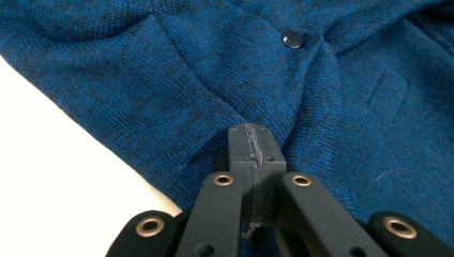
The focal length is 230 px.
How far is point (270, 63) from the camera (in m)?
0.128
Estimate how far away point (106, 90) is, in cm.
11.8
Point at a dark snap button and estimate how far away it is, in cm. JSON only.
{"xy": [291, 40], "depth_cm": 13.7}
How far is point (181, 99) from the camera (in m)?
0.119
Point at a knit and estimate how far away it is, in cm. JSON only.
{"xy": [162, 80], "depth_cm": 12.0}
